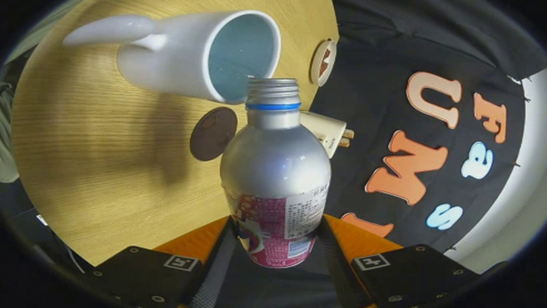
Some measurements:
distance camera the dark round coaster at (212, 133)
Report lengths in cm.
About 27.5 cm.

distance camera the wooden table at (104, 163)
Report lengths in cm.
About 13.2 cm.

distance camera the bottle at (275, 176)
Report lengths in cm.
About 10.0 cm.

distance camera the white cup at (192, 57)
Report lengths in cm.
About 8.8 cm.

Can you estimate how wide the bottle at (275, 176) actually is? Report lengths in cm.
About 6.4 cm.

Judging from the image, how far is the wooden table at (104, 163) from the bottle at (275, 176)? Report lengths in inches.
About 6.2 in.

